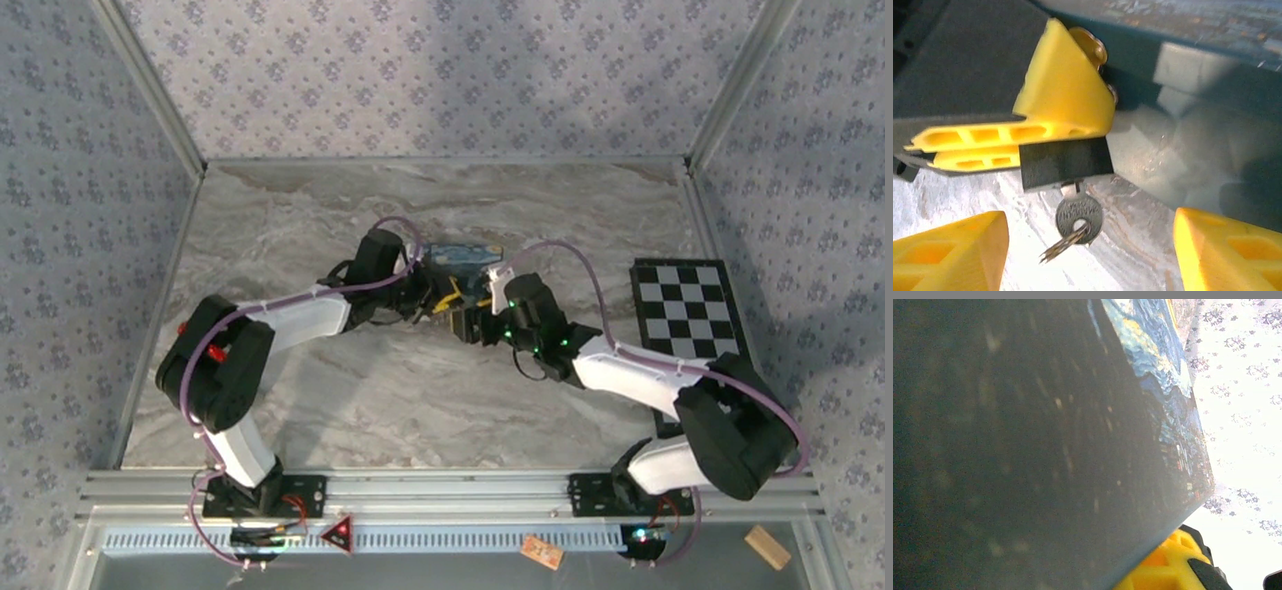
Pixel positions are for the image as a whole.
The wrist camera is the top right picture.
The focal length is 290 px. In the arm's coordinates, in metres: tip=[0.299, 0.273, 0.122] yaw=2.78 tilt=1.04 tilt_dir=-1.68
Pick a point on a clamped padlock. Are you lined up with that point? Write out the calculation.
Clamped padlock: pixel (1065, 164)
Going straight down, the gripper lands at: (1096, 226)
Gap right in the picture: about -0.004 m
Gap up in the picture: about 0.017 m
Picture right, in the arm's axes = (cos(yaw), sin(yaw)) = (cos(2.78), sin(2.78)) = (-0.935, 0.354)
Picture up, in the arm's axes = (-sin(yaw), cos(yaw)) = (-0.354, -0.935)
Move = gap right * picture right + gap up * picture up = -0.004 * (-0.935, 0.354) + 0.017 * (-0.354, -0.935) = (-0.002, -0.017) m
Target = tip + move = (0.299, 0.273) + (-0.002, -0.017) = (0.297, 0.256) m
Distance to move = sqrt((-0.002)^2 + (-0.017)^2) = 0.017 m
Lined up (within 0.02 m)? 0.017 < 0.02, so yes
